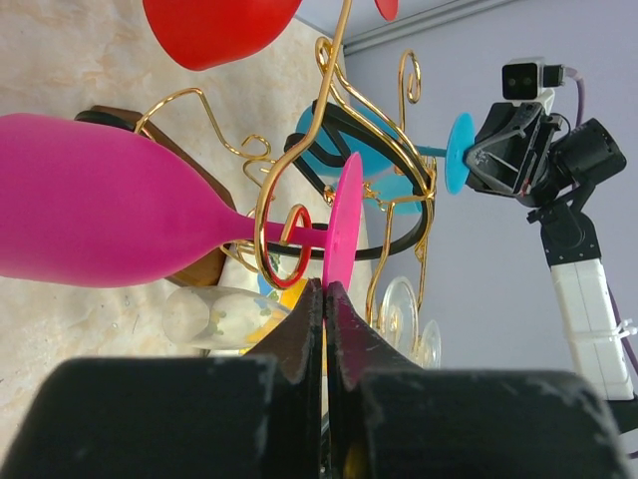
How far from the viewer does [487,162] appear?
1.287ft

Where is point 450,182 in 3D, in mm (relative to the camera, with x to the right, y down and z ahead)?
(112, -52, 346)

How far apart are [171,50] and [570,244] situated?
0.48m

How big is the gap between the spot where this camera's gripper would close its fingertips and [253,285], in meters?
0.37

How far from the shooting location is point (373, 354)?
0.265 feet

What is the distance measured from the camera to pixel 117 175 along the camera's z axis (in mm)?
162

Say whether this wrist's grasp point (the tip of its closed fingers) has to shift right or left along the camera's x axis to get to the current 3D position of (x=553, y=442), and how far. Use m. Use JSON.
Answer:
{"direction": "right", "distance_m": 0.017}

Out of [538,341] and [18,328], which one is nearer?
[18,328]

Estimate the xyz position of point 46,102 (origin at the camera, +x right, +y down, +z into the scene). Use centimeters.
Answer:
(-23.8, -11.8, 33.0)

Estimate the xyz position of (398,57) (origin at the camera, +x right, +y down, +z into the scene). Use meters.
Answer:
(0.165, -0.406, 0.861)

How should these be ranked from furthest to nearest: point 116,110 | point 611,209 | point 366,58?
point 366,58 > point 611,209 > point 116,110

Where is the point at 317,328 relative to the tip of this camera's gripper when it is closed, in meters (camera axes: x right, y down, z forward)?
(-0.003, 0.003, -0.051)

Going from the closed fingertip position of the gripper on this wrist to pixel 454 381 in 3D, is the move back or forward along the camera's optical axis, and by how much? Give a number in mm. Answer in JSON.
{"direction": "back", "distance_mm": 116}

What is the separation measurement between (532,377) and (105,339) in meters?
0.41

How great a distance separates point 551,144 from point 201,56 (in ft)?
1.32

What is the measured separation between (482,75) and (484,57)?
34 mm

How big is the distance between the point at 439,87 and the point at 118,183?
2.639ft

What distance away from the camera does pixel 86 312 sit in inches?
13.69

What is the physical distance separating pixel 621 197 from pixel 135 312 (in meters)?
0.79

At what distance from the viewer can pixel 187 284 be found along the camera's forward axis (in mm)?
435

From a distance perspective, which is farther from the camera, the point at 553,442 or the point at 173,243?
the point at 173,243

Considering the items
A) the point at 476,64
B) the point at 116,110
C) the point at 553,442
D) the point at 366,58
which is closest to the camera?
the point at 553,442

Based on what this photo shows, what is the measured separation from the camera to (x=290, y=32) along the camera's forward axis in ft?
2.21

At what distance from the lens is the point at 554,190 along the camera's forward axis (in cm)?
47.1

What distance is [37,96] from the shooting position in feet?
1.06

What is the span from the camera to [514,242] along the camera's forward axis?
2.644 ft

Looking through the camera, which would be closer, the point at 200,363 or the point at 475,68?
the point at 200,363
